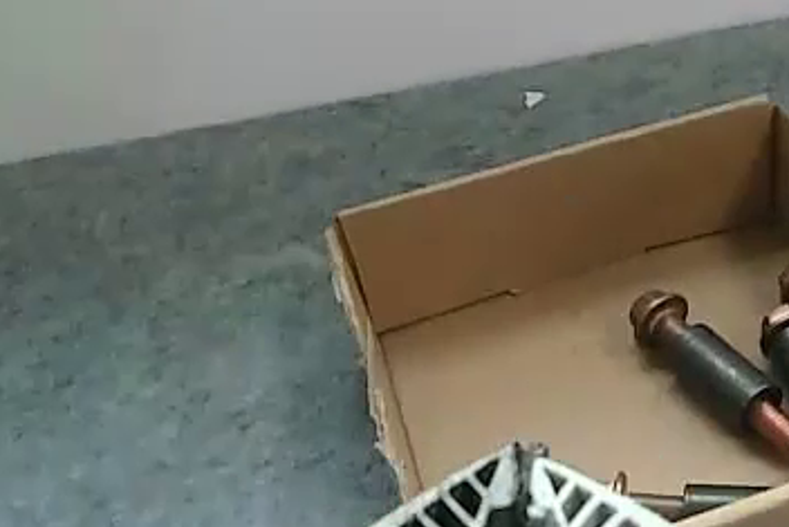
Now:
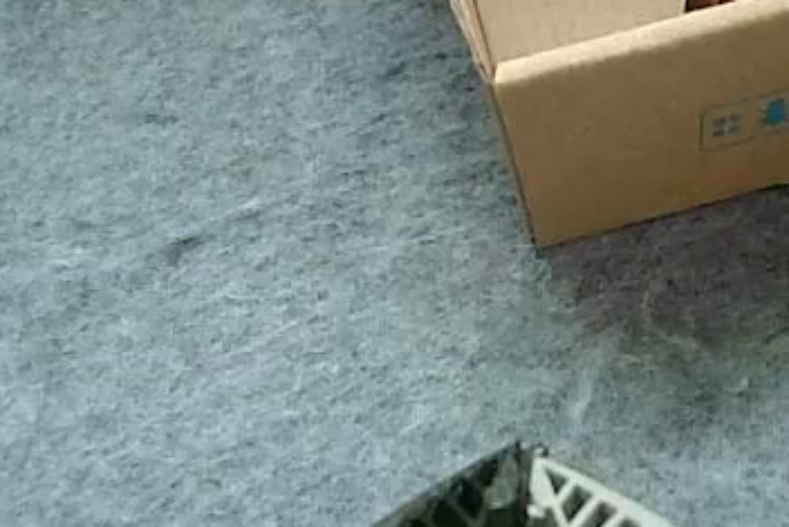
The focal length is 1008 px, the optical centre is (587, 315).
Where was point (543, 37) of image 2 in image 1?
out of view
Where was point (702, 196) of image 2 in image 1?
out of view
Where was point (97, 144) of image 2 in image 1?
out of view
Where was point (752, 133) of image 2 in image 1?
out of view
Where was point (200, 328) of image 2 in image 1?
out of view
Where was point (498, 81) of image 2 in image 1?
out of view
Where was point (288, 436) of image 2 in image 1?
out of view
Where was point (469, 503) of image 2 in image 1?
on the gripper
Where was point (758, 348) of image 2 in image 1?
out of view
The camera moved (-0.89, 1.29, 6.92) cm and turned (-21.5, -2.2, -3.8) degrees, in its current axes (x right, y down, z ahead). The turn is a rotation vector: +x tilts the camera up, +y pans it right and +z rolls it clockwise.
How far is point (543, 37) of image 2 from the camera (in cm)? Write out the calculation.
Match in image 1: out of view, so can't triangulate
Depth ≈ 21.7 cm
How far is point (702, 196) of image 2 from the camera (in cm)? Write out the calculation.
Match in image 1: out of view, so can't triangulate
Depth ≈ 19.2 cm
